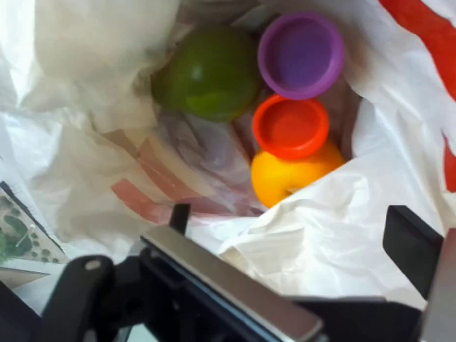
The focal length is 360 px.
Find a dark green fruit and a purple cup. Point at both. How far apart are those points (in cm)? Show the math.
Dark green fruit: at (207, 75), depth ≈ 22.6 cm
Purple cup: at (300, 56), depth ≈ 21.7 cm
Offset across the image ≈ 5.7 cm
Depth offset = 22.6 - 21.7 = 0.9 cm
Distance = √(offset across the image² + depth offset²) = √(5.7² + 0.9²) = 5.8 cm
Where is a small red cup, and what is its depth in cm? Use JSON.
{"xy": [291, 127], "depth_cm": 25.2}
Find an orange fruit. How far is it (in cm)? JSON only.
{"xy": [293, 176], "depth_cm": 26.7}
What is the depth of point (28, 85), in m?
0.18
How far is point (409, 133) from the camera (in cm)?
21.5
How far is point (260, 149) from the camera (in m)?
0.29
